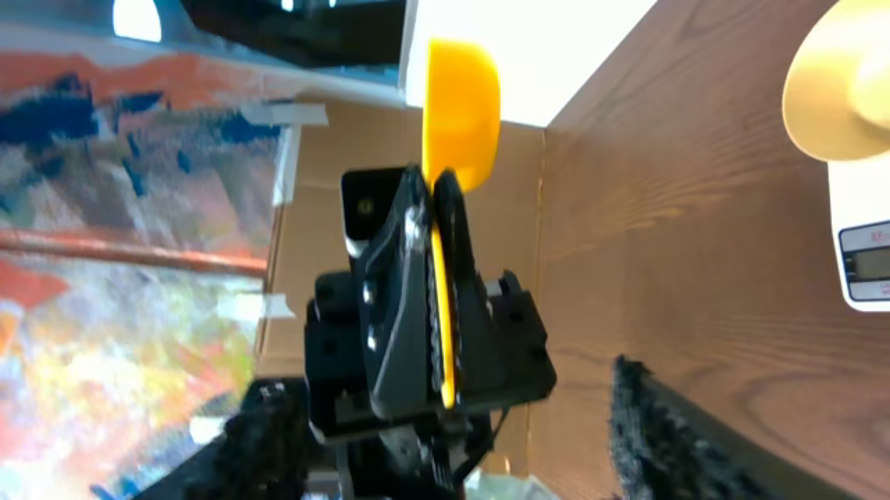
> how far is the bright-yellow plastic scoop seen at 462,109 away from the gripper tips
About 4.3 inches.
> how far is the white digital kitchen scale seen at 857,178 away from the gripper tips
About 15.8 inches.
